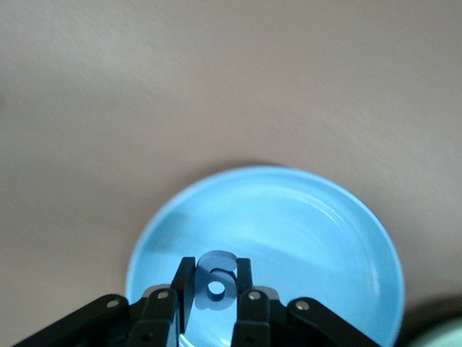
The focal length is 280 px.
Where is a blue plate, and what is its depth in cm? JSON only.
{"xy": [315, 243], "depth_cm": 20.7}
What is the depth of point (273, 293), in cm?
13.9
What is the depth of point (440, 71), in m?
0.192
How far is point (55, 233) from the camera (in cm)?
21.7
